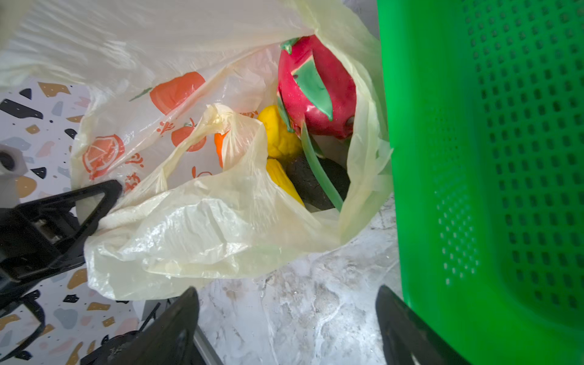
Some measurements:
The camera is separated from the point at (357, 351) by 20.5 cm.
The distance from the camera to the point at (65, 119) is 48.2 cm.
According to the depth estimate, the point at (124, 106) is 22.0 cm from the camera.
